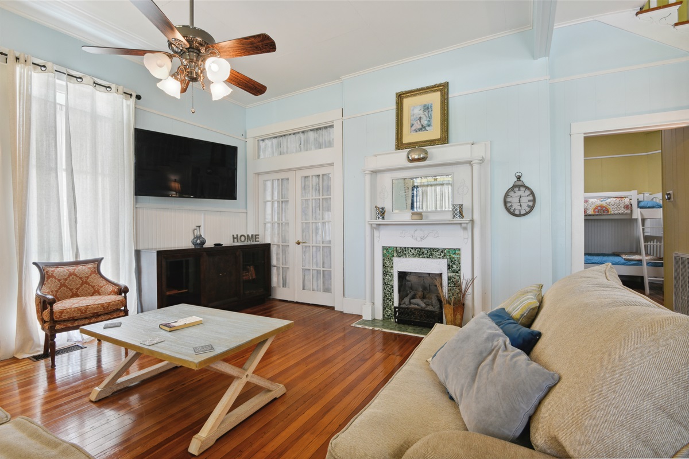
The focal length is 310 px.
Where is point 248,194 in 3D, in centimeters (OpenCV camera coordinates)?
(-163, -59, 532)

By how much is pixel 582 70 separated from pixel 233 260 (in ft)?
15.3

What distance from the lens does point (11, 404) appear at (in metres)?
2.02

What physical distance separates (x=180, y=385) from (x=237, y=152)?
3.71 m

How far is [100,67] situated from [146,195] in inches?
57.2

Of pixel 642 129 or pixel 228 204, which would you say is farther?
pixel 228 204

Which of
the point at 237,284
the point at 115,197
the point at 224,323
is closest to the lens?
the point at 224,323

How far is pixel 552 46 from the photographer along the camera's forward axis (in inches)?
131

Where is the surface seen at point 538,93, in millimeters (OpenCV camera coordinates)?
(2013, -1413, 3262)

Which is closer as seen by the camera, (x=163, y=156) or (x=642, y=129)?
(x=642, y=129)

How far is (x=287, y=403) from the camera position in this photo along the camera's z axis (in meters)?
2.05

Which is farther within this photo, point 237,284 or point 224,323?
point 237,284

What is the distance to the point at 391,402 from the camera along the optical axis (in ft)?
4.17

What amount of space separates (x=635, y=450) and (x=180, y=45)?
276cm

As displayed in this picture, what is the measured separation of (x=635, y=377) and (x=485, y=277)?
116 inches

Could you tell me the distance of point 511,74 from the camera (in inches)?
133

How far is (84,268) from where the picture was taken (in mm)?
3119

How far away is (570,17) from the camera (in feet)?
10.4

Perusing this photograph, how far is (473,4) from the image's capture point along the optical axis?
9.69ft

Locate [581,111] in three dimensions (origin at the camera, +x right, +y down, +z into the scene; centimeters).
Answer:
(242, -121, 321)

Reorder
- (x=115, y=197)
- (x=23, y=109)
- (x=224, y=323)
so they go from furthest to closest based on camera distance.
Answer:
(x=115, y=197)
(x=23, y=109)
(x=224, y=323)

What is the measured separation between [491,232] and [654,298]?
314 centimetres

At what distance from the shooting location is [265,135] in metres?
5.13
